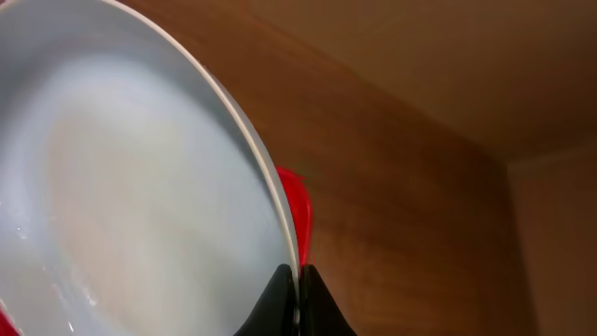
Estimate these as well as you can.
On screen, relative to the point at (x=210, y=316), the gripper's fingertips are higher.
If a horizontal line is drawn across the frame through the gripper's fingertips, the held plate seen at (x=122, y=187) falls above it.
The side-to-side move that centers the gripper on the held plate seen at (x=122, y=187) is 0.066 m to the left.
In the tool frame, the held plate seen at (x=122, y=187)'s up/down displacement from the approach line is 0.017 m up.
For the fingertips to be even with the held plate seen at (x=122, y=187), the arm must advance 0.029 m.
